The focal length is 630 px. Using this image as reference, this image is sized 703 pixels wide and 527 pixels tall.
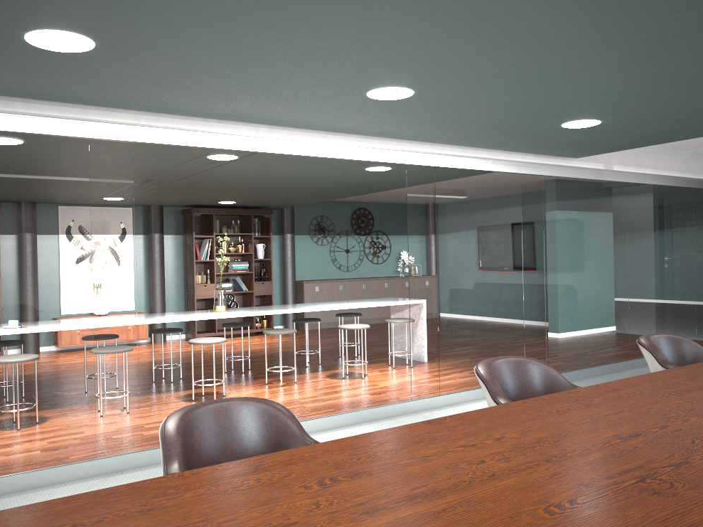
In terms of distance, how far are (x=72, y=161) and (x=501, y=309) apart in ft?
11.4

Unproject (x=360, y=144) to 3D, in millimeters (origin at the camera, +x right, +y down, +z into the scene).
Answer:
(65, -837, 4413)

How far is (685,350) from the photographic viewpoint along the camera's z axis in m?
3.14

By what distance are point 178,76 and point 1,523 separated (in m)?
2.21

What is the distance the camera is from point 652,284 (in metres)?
6.57

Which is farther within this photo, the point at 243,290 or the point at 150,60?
the point at 243,290

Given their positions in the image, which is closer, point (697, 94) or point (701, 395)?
point (701, 395)

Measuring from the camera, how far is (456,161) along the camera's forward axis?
16.5ft

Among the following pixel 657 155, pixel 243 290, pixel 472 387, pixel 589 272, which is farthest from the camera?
pixel 243 290

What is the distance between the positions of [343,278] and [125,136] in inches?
314

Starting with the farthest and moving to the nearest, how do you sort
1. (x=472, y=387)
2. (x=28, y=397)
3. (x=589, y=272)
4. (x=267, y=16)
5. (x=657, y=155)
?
1. (x=657, y=155)
2. (x=589, y=272)
3. (x=472, y=387)
4. (x=28, y=397)
5. (x=267, y=16)

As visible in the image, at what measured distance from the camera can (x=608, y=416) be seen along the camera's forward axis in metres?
1.81

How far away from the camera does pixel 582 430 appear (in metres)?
1.67

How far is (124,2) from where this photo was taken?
2065 millimetres

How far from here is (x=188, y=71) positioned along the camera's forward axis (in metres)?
2.83

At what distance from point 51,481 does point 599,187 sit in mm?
5190

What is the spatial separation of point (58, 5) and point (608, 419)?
2.14 metres

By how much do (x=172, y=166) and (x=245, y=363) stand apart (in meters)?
2.66

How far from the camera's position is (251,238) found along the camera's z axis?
9886mm

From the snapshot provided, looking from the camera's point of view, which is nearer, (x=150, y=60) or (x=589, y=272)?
(x=150, y=60)

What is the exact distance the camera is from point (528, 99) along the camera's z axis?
3.50 m

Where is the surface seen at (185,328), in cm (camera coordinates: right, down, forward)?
(-255, 100, 971)

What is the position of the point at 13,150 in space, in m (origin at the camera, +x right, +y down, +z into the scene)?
(-1.77, -0.59, 3.29)
